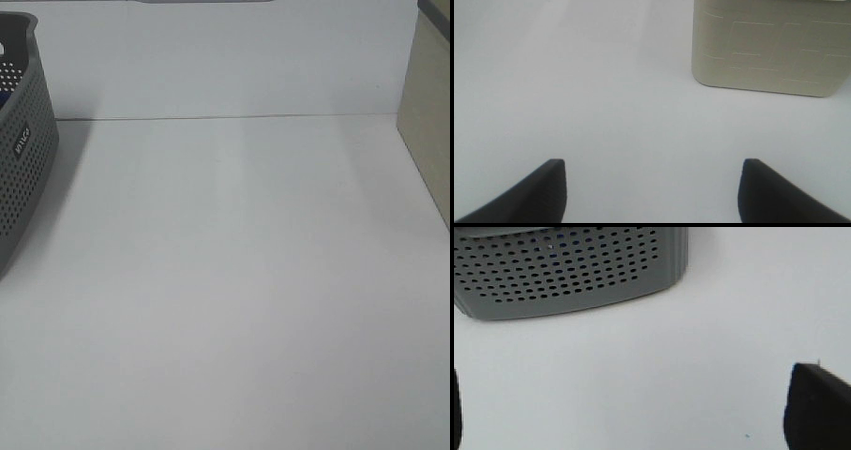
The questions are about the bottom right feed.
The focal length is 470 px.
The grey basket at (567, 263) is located 27.2cm from the end effector's fingertips.
